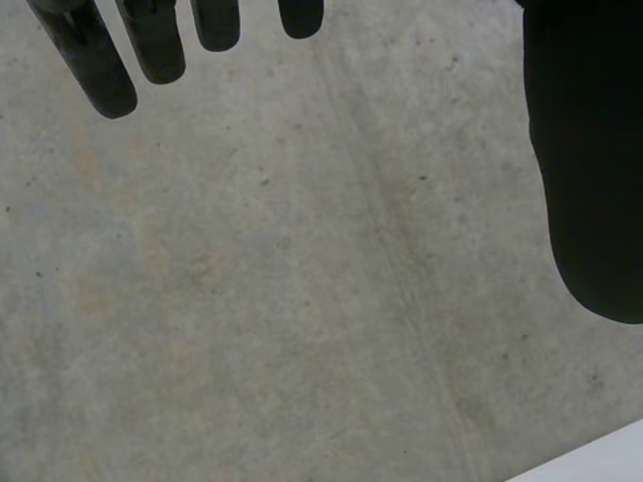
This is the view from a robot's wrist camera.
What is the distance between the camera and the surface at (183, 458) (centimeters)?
66.4

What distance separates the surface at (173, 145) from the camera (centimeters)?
69.7

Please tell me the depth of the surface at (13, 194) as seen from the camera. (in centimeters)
66.6

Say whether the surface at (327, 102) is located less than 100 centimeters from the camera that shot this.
yes

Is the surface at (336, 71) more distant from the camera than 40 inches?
no

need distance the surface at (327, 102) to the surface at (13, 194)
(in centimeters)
43.2

